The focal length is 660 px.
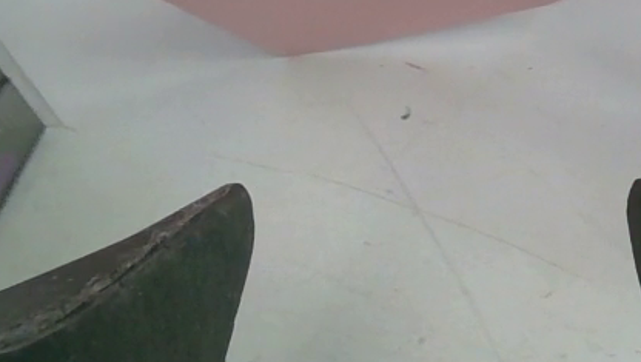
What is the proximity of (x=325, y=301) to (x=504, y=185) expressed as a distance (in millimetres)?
131

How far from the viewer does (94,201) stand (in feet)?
1.522

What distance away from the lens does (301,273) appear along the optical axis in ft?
1.327

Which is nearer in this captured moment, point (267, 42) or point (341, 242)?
point (341, 242)

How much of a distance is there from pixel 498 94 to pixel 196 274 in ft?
1.205

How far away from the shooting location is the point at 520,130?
433mm

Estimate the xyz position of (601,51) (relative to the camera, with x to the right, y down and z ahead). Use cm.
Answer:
(20.8, -9.5, 45.9)

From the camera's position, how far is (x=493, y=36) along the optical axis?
486mm

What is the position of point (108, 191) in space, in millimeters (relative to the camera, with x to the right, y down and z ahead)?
(-135, 6, 466)

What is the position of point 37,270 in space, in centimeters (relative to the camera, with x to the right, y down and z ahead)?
(-16.6, 5.2, 44.2)

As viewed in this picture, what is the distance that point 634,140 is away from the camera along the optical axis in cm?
41.0

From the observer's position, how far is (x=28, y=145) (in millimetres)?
490

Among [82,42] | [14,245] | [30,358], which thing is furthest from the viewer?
[82,42]

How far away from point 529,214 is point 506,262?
36 mm

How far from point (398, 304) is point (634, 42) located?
267 mm

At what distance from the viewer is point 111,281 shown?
0.322ft

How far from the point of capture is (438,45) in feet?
1.608

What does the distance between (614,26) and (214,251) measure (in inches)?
17.07

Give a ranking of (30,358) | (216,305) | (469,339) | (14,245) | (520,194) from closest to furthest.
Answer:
(30,358), (216,305), (469,339), (520,194), (14,245)

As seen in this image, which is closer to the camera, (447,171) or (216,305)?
(216,305)

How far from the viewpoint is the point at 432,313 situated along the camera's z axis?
37.3cm

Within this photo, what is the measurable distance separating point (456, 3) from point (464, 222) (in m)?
0.150

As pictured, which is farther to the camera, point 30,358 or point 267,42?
point 267,42
